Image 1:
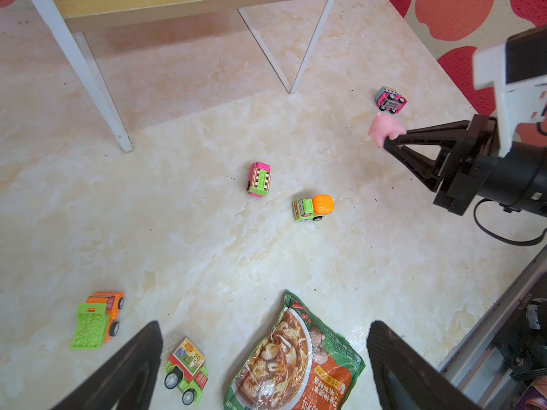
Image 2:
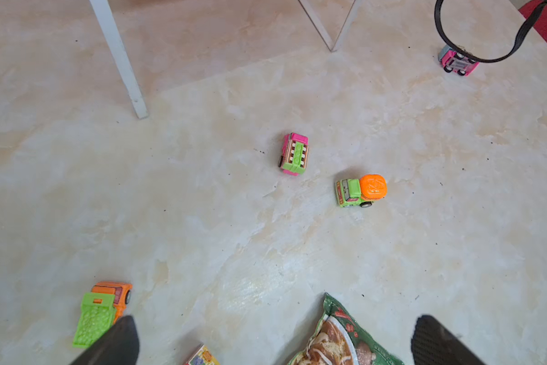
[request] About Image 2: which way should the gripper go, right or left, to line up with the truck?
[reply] Right.
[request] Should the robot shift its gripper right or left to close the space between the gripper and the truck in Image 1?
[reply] Left.
